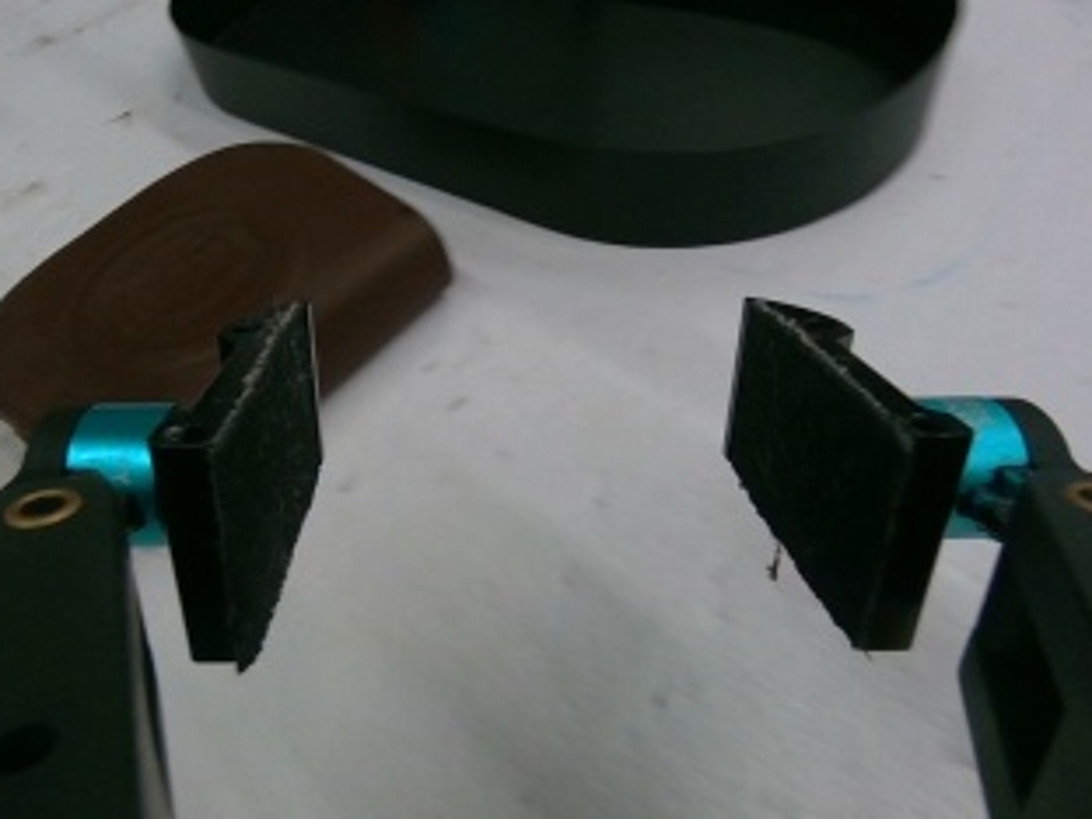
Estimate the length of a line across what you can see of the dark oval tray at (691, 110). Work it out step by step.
Actual size ≈ 22.7 cm
Edge pixels: (236, 112), (922, 112)
Apparent size = 922 - 236 = 686 px
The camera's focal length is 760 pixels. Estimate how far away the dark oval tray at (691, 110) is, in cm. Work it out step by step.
Distance from the camera = focal length * actual size / apparent size = 760 * 22.7 / 686 = 25.1 cm
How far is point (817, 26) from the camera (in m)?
0.264
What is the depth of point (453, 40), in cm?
30.7
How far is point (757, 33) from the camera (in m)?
0.271
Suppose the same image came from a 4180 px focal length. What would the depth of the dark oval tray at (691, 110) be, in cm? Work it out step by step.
Distance from the camera = focal length * actual size / apparent size = 4180 * 22.7 / 686 = 138.3 cm
